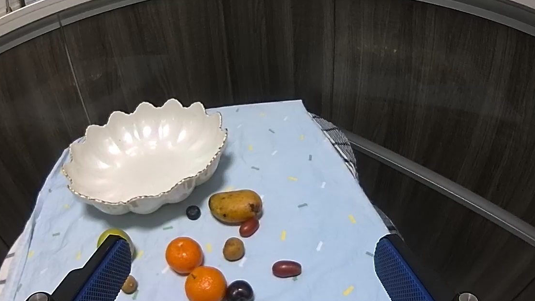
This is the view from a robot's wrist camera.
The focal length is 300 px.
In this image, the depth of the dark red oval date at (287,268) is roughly 31.4 cm.
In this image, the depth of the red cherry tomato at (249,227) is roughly 37.2 cm.
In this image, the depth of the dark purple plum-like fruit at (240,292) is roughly 28.5 cm.
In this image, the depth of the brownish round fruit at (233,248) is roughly 33.8 cm.
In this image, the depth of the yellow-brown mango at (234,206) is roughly 37.9 cm.
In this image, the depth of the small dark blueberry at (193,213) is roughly 40.4 cm.
